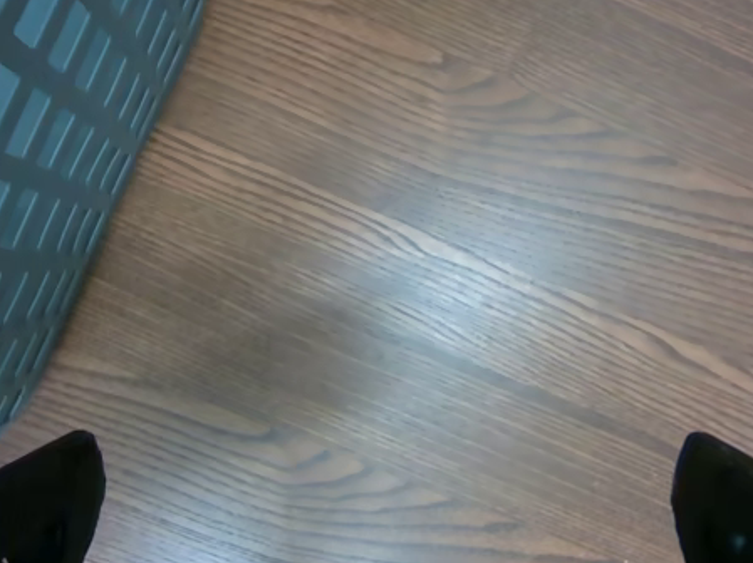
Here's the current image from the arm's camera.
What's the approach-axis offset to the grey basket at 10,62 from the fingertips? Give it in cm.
11.9 centimetres.
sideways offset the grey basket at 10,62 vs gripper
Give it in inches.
Left by 4.8 inches.
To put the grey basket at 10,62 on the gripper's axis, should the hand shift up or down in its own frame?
Up.
